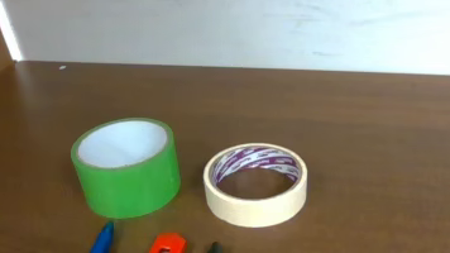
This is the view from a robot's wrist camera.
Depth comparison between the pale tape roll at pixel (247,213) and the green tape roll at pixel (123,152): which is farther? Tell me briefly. The green tape roll is further.
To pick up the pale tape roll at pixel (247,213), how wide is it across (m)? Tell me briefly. I'd put it at 0.084 meters.
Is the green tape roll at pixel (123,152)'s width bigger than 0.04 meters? Yes
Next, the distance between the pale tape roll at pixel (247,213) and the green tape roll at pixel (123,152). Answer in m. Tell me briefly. About 0.143 meters apart.
